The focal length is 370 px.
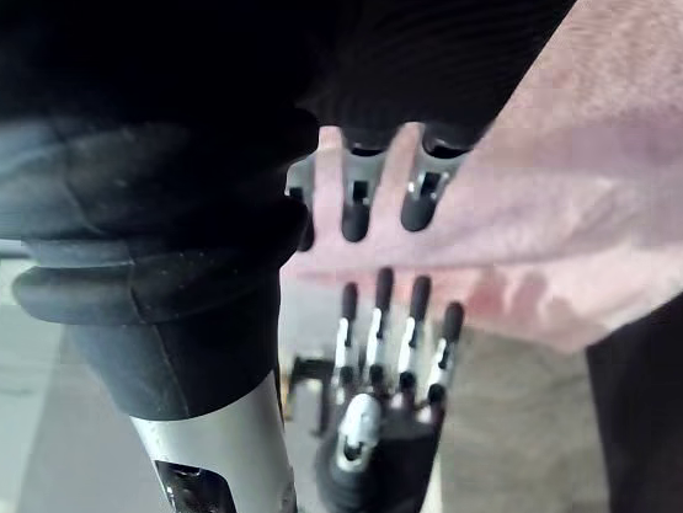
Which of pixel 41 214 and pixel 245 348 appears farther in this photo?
pixel 245 348

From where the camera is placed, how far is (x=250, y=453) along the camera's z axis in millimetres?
90

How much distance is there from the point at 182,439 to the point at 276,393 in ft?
0.08

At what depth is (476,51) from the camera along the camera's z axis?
7.0 centimetres

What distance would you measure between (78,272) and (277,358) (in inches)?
1.91

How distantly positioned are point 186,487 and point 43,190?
0.258ft

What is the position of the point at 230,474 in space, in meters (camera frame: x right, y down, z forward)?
(-0.028, 0.055, 0.089)

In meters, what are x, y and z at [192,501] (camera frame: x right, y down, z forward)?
(-0.038, 0.062, 0.089)

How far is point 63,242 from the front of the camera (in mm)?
53

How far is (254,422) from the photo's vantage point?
0.09 m

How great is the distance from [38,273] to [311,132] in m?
0.05

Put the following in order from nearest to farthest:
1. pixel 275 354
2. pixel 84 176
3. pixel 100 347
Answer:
pixel 84 176 < pixel 100 347 < pixel 275 354

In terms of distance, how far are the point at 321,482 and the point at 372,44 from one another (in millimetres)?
274

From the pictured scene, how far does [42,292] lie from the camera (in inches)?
2.29

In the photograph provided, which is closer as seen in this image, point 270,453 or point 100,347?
point 100,347

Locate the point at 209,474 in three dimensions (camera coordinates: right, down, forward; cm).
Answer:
(-3.2, 5.3, 8.7)

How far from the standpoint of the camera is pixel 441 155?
128 millimetres

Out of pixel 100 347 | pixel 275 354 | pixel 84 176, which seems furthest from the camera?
pixel 275 354

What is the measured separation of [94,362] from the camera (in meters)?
0.07

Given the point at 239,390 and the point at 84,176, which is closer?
the point at 84,176

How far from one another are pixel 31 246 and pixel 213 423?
0.05 meters

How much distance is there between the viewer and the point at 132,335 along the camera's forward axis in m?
0.06

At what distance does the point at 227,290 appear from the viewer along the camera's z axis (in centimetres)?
6.3
